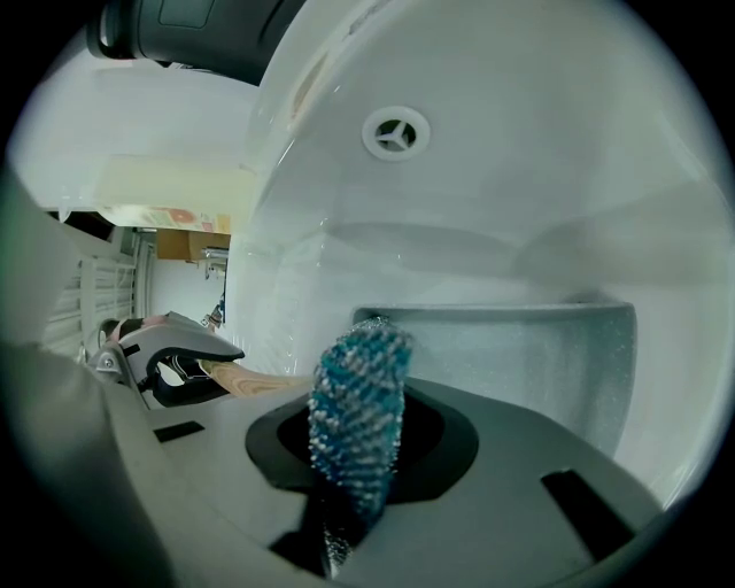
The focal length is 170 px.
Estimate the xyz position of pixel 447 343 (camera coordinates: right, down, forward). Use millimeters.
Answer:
(63, 41, 126)

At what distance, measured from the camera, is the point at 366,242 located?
15.2 centimetres

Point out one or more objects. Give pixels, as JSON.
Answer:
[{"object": "blue-and-silver mesh scrubber", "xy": [356, 419]}]

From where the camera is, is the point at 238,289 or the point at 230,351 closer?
the point at 230,351

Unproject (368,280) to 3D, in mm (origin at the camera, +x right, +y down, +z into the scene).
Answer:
(1, -10, 156)

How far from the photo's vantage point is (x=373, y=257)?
0.154 metres

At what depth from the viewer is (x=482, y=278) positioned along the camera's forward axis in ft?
0.402

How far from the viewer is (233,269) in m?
0.272

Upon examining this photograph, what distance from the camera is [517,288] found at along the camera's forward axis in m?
0.109

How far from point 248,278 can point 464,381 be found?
1.059 ft

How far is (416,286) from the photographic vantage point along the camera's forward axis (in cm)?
14.5

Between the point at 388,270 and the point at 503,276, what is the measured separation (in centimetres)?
9.5

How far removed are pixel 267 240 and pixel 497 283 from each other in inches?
10.03

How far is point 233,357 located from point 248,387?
0.033 metres

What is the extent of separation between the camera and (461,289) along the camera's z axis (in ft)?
0.427

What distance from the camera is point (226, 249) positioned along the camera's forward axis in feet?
1.980

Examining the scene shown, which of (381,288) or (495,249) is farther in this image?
(381,288)

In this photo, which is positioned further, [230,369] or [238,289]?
[238,289]
